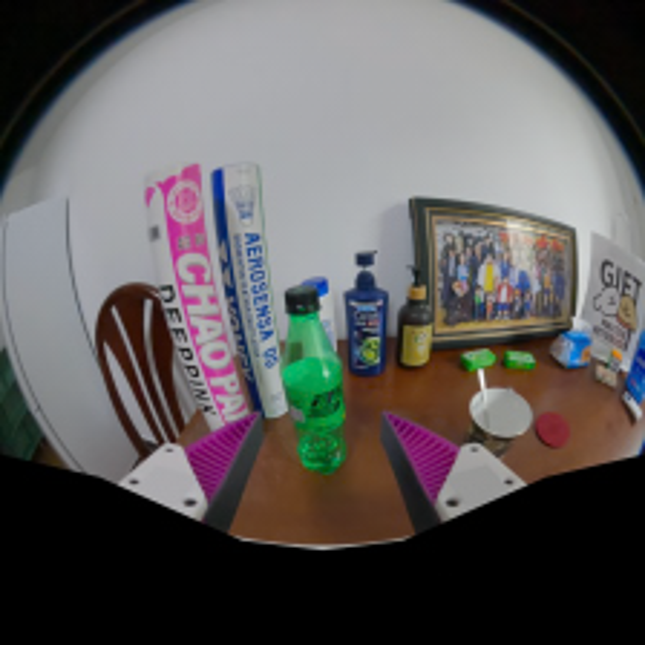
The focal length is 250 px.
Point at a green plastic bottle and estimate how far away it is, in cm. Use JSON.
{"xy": [312, 372], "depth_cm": 23.1}
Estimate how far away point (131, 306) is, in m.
0.510
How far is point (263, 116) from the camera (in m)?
0.452
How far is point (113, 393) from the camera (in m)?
0.560
